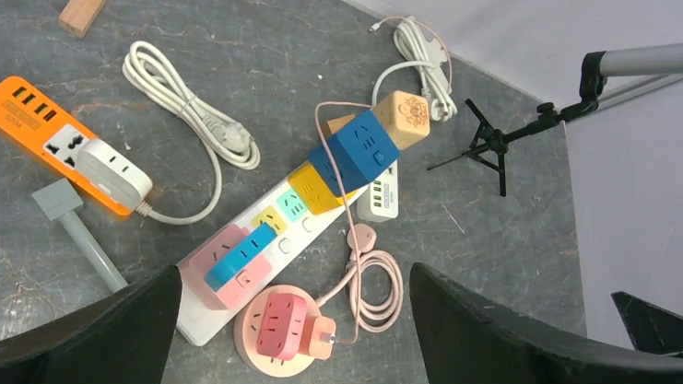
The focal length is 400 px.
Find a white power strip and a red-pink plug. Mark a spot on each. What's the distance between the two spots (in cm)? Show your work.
White power strip: pixel (204, 320), depth: about 40.3 cm
Red-pink plug: pixel (279, 336), depth: about 38.9 cm
Difference across the image: about 7.8 cm
Depth difference = 40.3 - 38.9 = 1.4 cm
Straight-line distance = sqrt(difference across the image^2 + depth difference^2) = sqrt(7.8^2 + 1.4^2) = 7.9 cm
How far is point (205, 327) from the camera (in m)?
0.402
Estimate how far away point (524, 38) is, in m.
0.711
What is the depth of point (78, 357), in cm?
7.9
